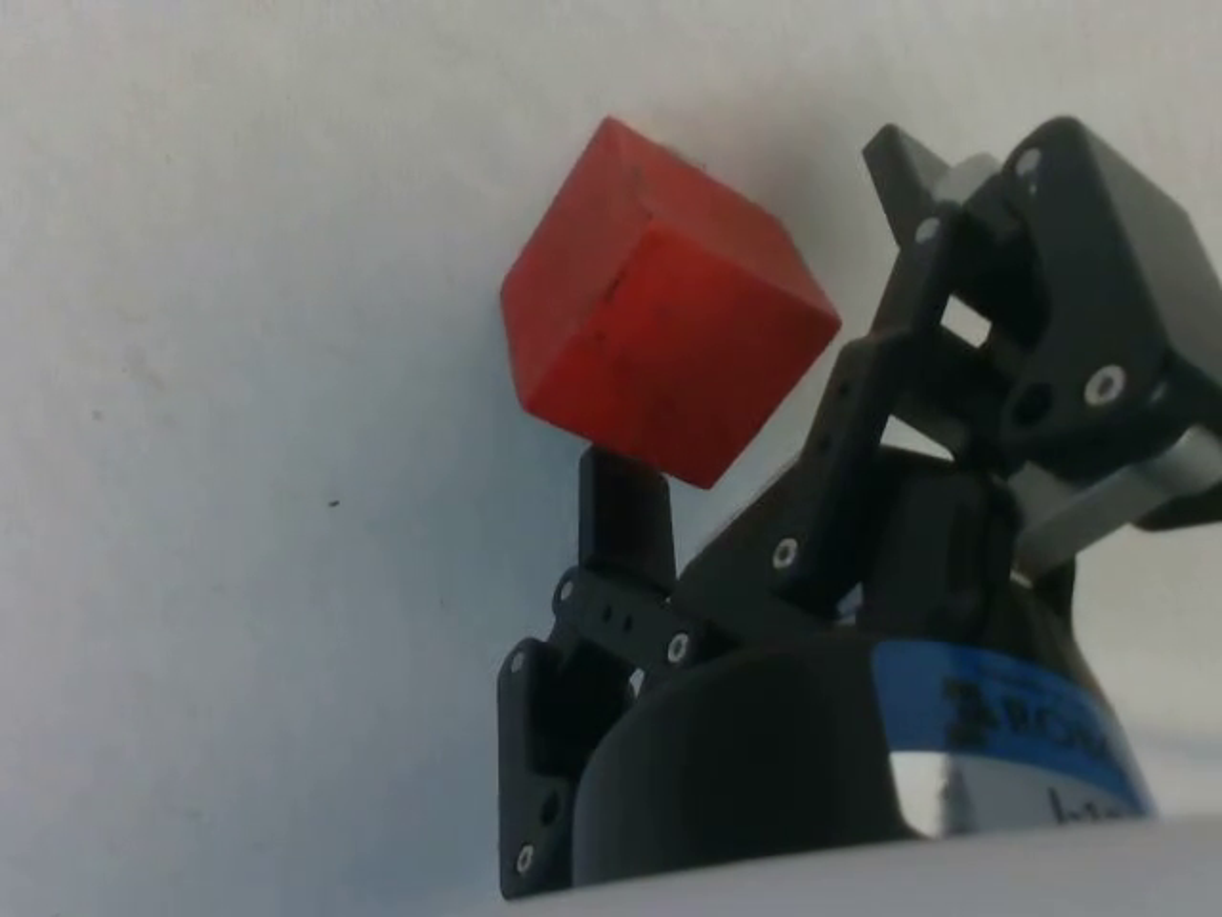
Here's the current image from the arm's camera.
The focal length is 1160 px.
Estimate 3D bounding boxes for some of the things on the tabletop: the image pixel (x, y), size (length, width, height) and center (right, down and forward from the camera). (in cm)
1. red cube: [655, 314], [5.0, 4.9, 5.1], [1.0, -3.5, 25.1] cm

